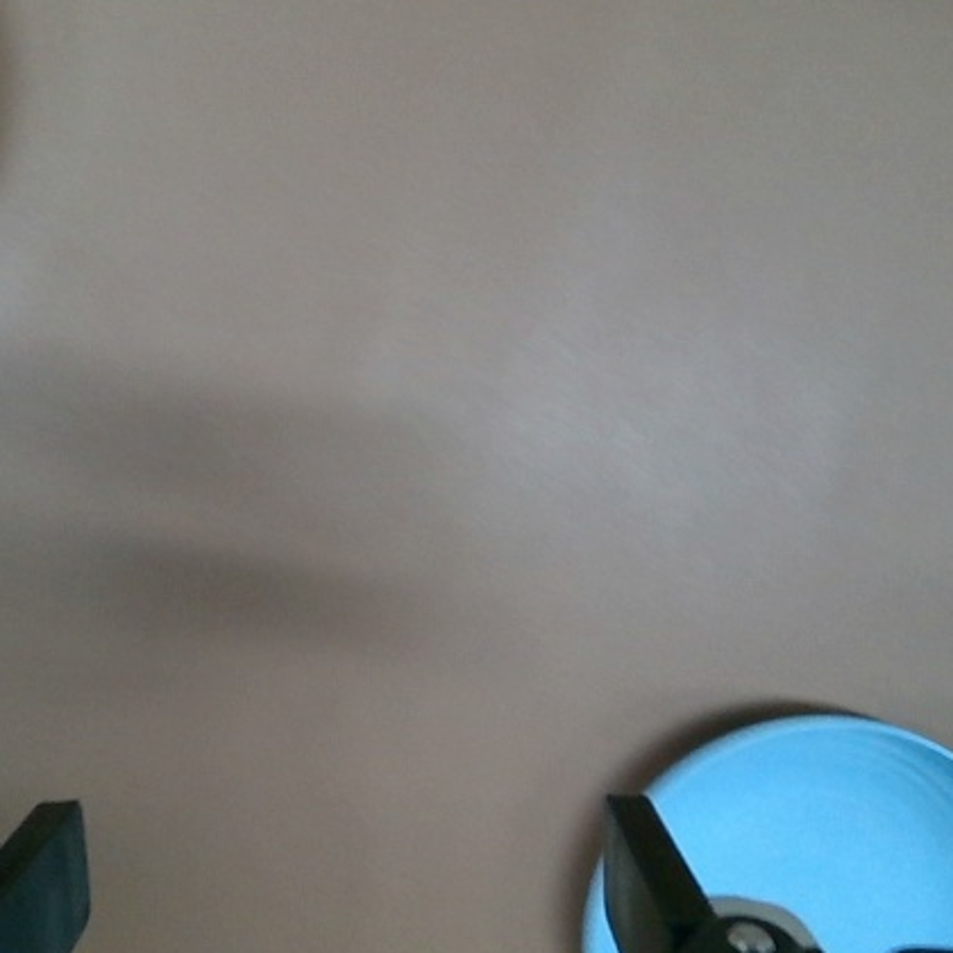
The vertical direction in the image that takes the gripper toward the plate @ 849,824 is down.
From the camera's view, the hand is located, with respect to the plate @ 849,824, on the left.
